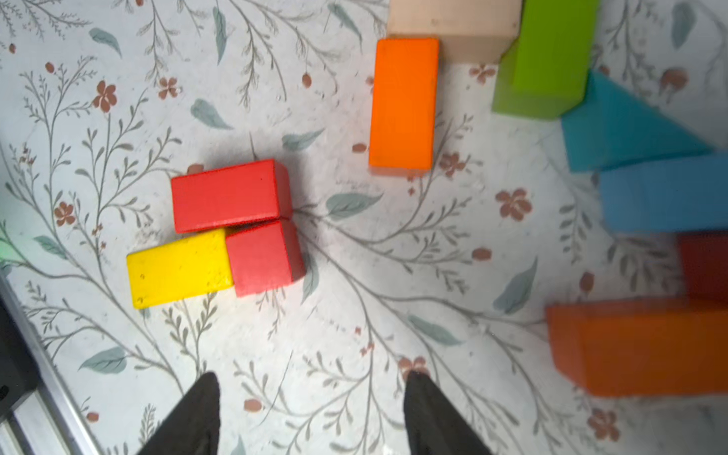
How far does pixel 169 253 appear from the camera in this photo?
0.161 meters

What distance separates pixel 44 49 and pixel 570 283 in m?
0.350

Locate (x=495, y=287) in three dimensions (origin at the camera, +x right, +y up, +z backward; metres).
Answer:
(0.065, -0.028, -0.186)

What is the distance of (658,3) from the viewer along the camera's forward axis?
7.29 inches

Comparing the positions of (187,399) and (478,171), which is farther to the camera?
(478,171)

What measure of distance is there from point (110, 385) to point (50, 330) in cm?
5.3

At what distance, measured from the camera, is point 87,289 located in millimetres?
192

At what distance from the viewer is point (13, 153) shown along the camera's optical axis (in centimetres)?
19.4

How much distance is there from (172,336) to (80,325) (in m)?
0.064

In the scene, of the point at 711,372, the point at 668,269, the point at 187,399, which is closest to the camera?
the point at 187,399

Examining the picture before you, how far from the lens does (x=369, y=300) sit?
18.7 centimetres

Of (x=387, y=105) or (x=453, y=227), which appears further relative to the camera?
(x=453, y=227)

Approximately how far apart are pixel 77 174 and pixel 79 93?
0.169 feet

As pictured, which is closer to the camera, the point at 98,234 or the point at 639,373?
the point at 639,373

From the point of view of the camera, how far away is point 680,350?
6.16 inches

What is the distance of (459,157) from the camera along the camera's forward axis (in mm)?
187

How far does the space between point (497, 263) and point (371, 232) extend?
0.216ft

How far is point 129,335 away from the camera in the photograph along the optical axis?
19.1 centimetres

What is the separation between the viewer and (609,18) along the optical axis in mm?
186

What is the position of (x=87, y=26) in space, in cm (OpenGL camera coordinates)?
(-18.6, 12.6, -19.3)

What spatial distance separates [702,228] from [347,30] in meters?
0.184

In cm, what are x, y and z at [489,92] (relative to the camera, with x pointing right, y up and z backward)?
(6.6, 6.8, -18.7)

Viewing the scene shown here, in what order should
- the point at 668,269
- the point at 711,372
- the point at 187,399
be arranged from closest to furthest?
the point at 187,399, the point at 711,372, the point at 668,269
